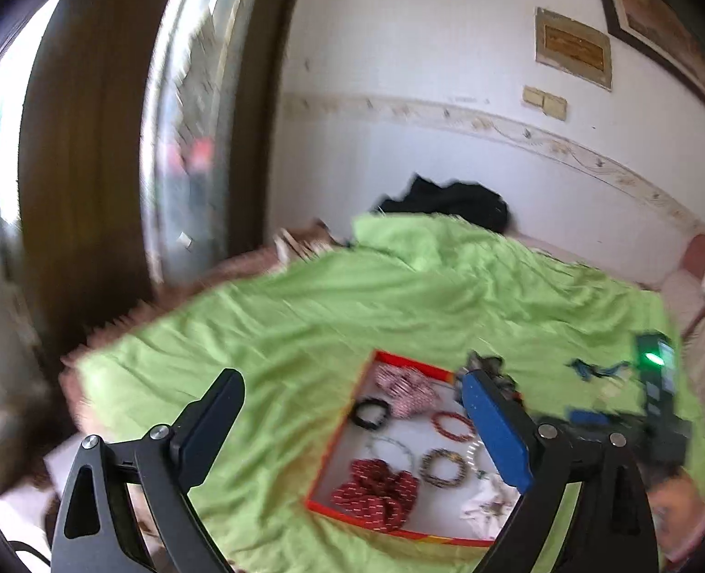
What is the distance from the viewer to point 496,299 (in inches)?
25.51

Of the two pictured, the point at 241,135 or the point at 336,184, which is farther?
the point at 336,184

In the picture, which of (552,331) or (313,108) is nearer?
(552,331)

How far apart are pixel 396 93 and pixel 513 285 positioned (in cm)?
80.0

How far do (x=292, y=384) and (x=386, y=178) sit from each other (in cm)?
87.5

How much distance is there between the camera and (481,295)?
66.2cm

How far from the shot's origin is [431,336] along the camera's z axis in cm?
53.6

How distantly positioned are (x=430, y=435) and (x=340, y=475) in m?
0.133

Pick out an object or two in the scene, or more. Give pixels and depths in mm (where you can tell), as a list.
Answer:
- green sheet (311, 307): 555 mm
- white wall (402, 101): 874 mm
- pink-and-white scrunchie (405, 390): 359 mm
- dark beaded bracelet (444, 466)
- black bracelet (369, 413)
- red scrunchie (377, 491): 211 mm

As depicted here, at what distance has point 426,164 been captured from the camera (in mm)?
931

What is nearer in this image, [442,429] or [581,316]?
[442,429]

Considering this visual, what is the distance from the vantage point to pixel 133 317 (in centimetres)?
43.7

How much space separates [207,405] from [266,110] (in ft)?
3.986

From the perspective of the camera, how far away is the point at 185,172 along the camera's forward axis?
30.42 inches

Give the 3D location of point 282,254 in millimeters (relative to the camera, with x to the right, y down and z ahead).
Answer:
(-180, -83, 709)

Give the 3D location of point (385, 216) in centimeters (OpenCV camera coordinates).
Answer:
(9.4, -20.2, 79.5)

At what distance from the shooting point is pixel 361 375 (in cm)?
37.0

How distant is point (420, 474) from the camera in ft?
0.855
